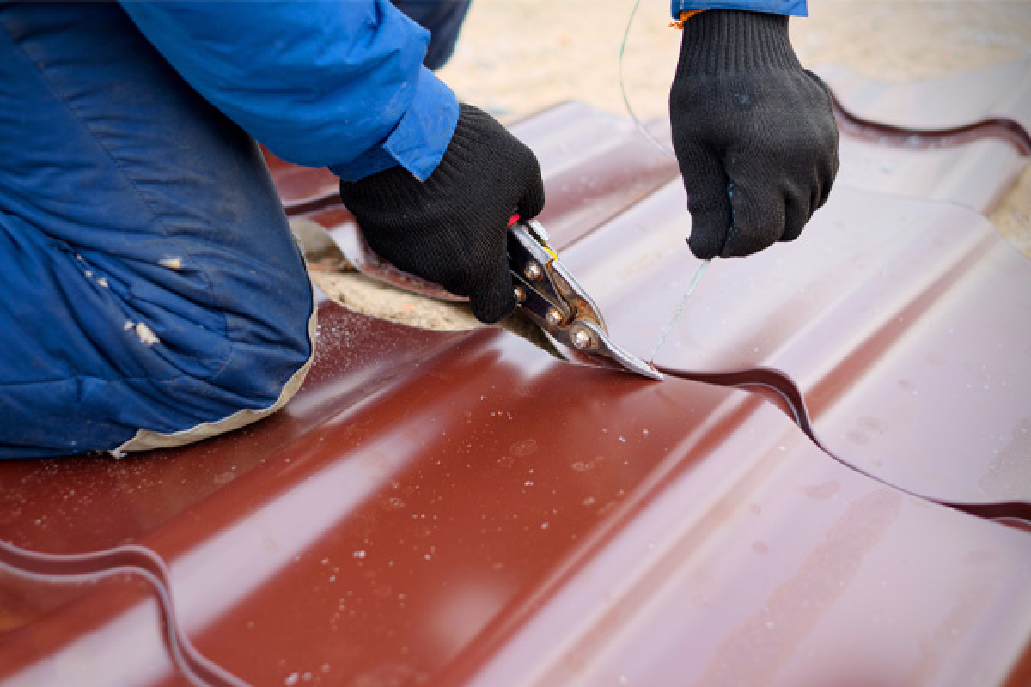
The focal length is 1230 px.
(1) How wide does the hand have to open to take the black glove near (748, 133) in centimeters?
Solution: About 10.2 centimeters, judging by the image.
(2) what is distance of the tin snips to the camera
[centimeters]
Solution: The tin snips sits about 81.2 centimeters away.
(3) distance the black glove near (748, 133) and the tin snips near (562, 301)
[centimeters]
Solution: About 16.1 centimeters.
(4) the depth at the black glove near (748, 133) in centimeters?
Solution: Looks like 75.6 centimeters.
